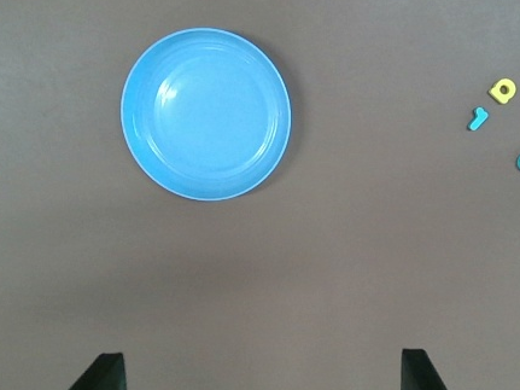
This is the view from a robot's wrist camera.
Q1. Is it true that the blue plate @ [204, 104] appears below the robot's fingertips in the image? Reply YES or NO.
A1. NO

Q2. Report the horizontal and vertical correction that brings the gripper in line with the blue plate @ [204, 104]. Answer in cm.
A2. left by 9.8, up by 12.3

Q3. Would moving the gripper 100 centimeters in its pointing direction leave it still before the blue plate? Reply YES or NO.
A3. NO

